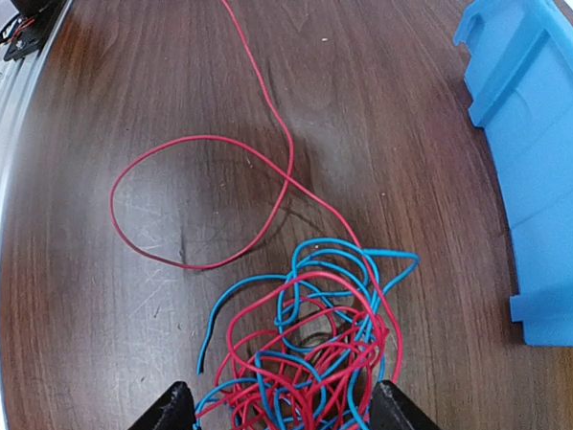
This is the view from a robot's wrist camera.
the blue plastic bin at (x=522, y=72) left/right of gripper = right
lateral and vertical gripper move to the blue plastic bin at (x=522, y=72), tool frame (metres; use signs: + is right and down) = [0.141, -0.115]
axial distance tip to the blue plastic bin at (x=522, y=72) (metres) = 0.099
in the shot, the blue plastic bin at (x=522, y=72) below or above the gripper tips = above
